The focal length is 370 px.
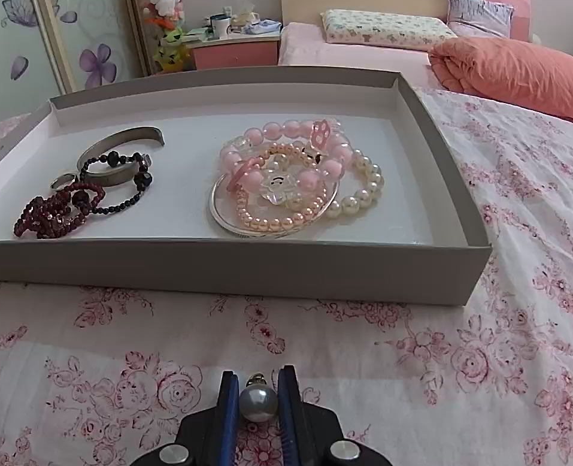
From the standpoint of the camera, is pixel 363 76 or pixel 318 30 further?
pixel 318 30

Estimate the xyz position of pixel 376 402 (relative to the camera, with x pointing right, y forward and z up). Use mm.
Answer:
(32, 115, -57)

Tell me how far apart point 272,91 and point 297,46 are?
55.44 inches

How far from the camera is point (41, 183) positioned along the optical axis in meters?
0.23

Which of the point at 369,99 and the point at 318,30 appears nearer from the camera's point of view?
the point at 369,99

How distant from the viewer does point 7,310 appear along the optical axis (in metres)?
0.15

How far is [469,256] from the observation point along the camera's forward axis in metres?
0.12

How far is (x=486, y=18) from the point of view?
1.57 m

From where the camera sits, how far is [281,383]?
10.6cm

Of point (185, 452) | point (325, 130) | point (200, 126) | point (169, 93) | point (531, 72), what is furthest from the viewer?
point (531, 72)

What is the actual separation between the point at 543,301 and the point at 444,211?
0.220ft

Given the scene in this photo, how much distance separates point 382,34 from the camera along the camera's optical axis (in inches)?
58.39

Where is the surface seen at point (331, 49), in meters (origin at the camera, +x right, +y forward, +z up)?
(0.201, 1.446, 0.794)

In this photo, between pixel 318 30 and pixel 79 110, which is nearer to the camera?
pixel 79 110

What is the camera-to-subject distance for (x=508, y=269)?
159 millimetres

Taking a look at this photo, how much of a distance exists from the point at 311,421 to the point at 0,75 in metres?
1.46

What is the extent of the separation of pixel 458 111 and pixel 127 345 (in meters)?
0.32

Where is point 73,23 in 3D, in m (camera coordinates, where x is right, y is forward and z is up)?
(-0.927, 1.286, 1.008)

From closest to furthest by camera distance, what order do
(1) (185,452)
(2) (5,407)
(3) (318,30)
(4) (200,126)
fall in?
(1) (185,452) < (2) (5,407) < (4) (200,126) < (3) (318,30)

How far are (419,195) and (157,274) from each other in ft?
0.47

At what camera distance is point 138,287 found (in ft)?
0.49

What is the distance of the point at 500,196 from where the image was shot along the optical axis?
8.01 inches

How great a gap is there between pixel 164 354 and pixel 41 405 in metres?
0.06
